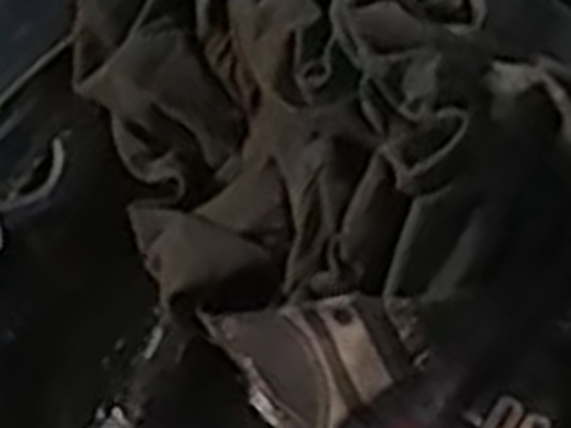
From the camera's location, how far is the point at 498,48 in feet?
1.50

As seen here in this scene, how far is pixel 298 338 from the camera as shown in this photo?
429 mm

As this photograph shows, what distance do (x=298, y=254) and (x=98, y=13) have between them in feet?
0.41

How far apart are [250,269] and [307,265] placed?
0.066ft

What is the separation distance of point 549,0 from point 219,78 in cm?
11.9

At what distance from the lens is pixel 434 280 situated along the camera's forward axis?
0.43 meters

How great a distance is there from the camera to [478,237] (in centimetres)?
43.8

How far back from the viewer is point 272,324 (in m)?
0.43

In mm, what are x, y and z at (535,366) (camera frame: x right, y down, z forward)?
(84, 51, 470)

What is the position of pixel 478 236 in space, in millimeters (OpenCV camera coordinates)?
(60, 7, 438)

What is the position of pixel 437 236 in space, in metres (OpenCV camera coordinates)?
(0.047, 0.007, 0.433)

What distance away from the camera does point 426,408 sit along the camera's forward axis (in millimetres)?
456

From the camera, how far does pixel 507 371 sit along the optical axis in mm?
464

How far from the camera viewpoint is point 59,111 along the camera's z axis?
50.9cm

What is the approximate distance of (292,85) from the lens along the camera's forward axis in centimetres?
45.1
